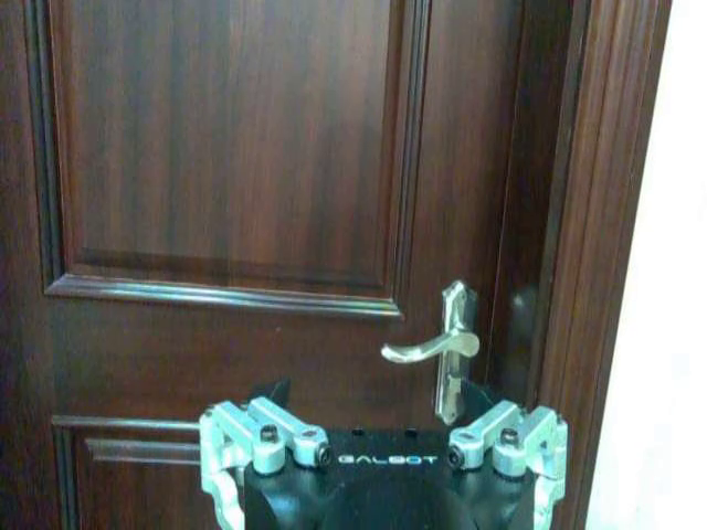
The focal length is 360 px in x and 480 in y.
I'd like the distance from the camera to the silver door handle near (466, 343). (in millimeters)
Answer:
~409 mm.
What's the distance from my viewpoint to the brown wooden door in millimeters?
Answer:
~424 mm.
